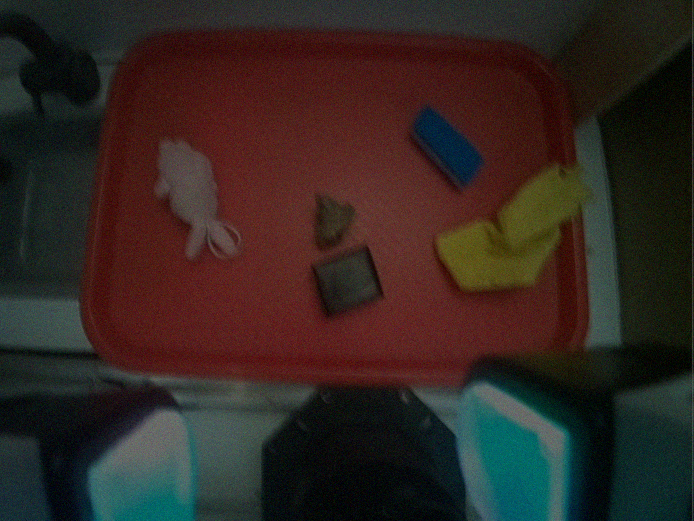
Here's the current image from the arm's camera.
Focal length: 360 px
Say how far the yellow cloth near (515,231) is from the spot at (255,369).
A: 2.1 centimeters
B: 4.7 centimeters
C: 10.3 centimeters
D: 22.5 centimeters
D: 22.5 centimeters
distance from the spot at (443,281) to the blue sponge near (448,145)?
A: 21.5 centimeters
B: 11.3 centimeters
B: 11.3 centimeters
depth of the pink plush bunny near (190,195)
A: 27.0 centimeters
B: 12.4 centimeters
A: 27.0 centimeters
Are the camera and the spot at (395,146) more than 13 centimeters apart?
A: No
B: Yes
B: Yes
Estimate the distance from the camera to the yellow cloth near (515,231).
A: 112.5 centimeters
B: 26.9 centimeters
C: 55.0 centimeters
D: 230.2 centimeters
B: 26.9 centimeters
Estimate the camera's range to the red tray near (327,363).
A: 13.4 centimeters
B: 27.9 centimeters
B: 27.9 centimeters
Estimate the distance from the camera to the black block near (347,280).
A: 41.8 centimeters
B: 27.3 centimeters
B: 27.3 centimeters
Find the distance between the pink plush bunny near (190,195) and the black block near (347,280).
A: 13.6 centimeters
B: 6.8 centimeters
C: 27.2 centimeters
A: 13.6 centimeters
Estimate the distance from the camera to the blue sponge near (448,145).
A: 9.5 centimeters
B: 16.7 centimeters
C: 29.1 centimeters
C: 29.1 centimeters
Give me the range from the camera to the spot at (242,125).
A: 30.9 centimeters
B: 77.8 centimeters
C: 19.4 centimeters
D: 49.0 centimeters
A: 30.9 centimeters
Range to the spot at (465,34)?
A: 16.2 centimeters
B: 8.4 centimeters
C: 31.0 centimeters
C: 31.0 centimeters
